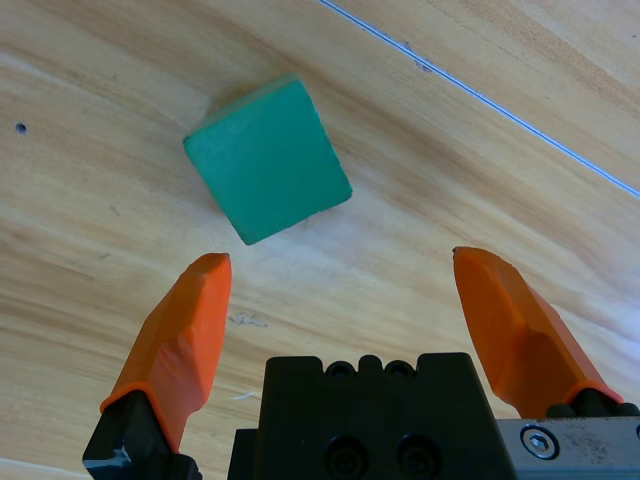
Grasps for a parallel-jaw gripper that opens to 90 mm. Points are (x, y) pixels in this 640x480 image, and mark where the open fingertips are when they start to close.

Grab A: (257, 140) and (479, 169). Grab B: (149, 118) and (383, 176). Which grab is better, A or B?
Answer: B

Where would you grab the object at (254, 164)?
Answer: [[199, 184], [348, 109]]

